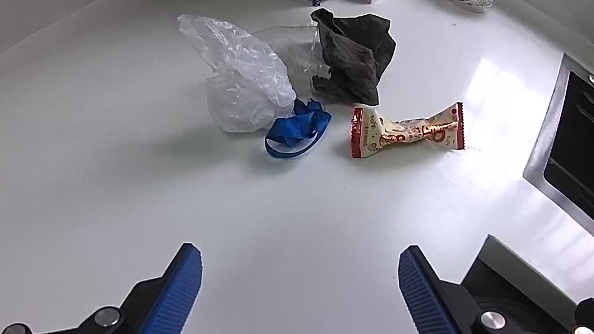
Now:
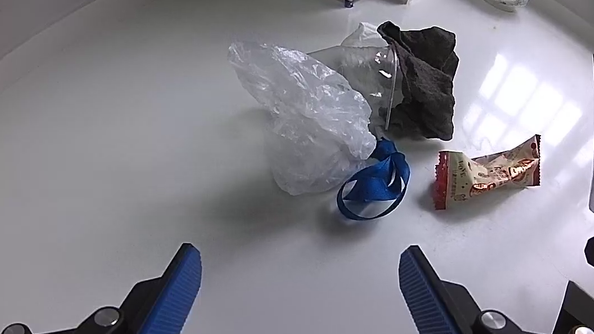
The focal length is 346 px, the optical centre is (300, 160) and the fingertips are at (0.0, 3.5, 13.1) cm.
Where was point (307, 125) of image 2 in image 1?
[235, 76]
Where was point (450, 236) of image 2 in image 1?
[362, 180]
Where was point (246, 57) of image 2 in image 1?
[190, 25]
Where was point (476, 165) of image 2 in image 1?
[395, 124]
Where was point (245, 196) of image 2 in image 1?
[194, 137]
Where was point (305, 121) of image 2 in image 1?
[233, 74]
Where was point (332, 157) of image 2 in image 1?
[257, 103]
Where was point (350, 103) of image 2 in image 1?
[264, 59]
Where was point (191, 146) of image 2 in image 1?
[161, 103]
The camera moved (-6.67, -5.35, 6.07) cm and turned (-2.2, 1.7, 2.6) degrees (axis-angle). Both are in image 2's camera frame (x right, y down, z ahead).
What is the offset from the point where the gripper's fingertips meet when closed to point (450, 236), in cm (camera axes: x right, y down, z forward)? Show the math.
Match in image 1: (362, 180)
Lens distortion: too large to triangulate
Estimated depth ≈ 23.6 cm
Right of the camera ≈ 11.1 cm
Down from the camera ≈ 5.7 cm
From the fingertips = (right, down, depth) − fingertips = (11.1, 5.7, 23.6) − (0.0, 3.5, 13.1) = (11.1, 2.2, 10.5) cm
If I closed now, would that point be between the fingertips? no
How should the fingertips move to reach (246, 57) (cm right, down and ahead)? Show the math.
Match in image 1: (190, 25)
Lens distortion: too large to triangulate
Estimated depth ≈ 16.2 cm
Right of the camera ≈ -2.7 cm
Down from the camera ≈ -5.0 cm
From the fingertips = (right, down, depth) − fingertips = (-2.7, -5.0, 16.2) − (0.0, 3.5, 13.1) = (-2.7, -8.5, 3.1) cm
If I closed now, would that point be between the fingertips? no
